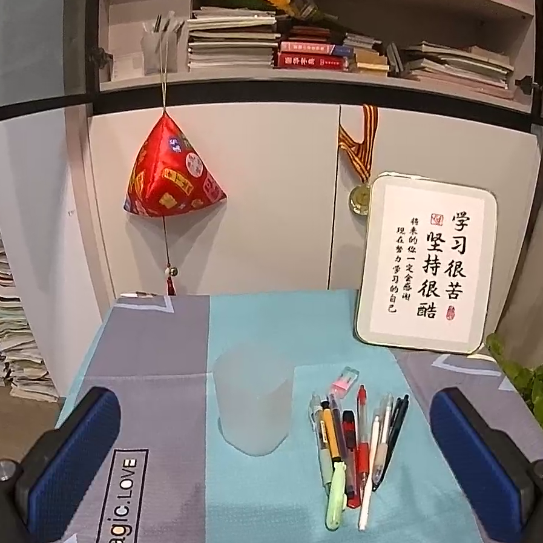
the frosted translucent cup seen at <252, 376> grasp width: 2.7 inches
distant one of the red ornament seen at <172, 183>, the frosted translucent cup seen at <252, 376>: The red ornament
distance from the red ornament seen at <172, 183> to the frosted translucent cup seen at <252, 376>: 15.2 inches
